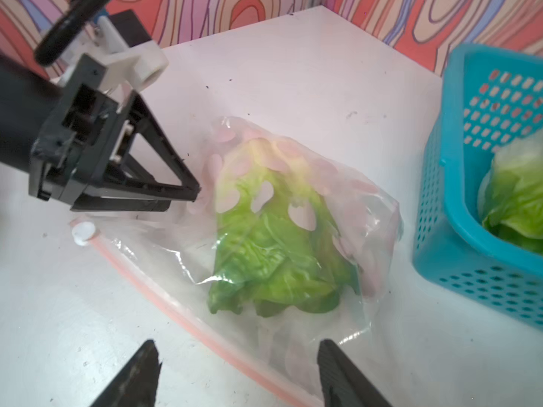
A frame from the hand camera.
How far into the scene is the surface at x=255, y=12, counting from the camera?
about 59.0 centimetres
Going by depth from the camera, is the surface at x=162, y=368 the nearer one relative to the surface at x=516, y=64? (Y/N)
Y
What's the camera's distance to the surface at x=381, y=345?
about 23.0 centimetres
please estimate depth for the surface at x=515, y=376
about 23.4 centimetres
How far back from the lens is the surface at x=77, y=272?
about 21.9 centimetres
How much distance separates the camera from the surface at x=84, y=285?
about 21.5 centimetres
